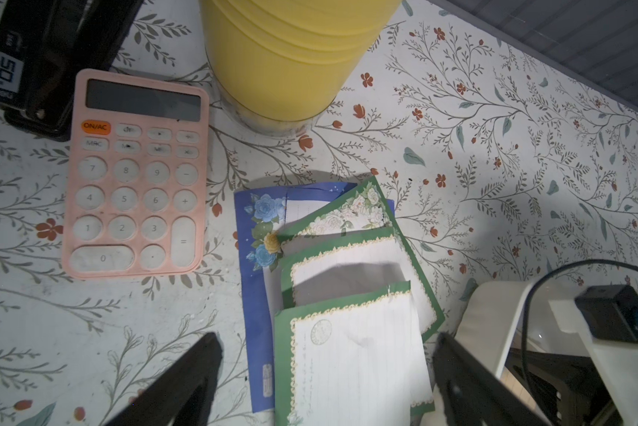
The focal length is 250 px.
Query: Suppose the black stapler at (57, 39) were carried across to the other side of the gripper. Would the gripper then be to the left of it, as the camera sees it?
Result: yes
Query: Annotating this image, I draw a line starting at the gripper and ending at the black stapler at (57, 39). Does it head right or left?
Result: left
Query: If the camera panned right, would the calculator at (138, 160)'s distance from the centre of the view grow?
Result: yes
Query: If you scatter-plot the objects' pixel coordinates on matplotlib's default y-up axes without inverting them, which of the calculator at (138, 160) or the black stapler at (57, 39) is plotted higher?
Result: the calculator
